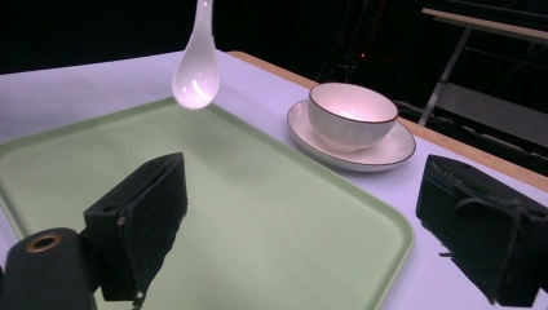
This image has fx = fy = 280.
I'd like the distance from the camera to the point at (286, 286). In millimetres, please.
222
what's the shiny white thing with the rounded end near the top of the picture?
it's a white spoon with a deep, rounded bowl.
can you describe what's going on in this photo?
a light green tray sits on a pale table, with a white spoon near its far edge and a dark-rimmed bowl on a saucer just beyond it. black gripper fingers show at the left and right, and the background is mostly dark with some shelving on the right.
Can you tell how far the spoon at pixel (195, 74) is from the camera, in millimetres?
270
What's the depth to the tray at pixel (272, 218), in millimetres?
277
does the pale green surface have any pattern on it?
no, it's a plain pale green with no pattern.
